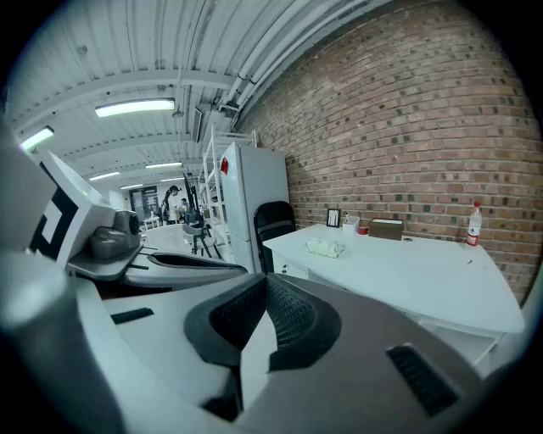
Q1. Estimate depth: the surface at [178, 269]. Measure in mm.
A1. 76 mm.

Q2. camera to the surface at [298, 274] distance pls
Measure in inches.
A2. 25.5 in.

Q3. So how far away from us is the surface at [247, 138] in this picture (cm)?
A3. 172.0 cm.

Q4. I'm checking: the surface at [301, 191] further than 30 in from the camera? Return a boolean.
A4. True

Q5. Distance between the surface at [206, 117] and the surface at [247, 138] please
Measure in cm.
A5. 105.6 cm.

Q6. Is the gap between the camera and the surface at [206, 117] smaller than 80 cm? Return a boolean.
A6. False

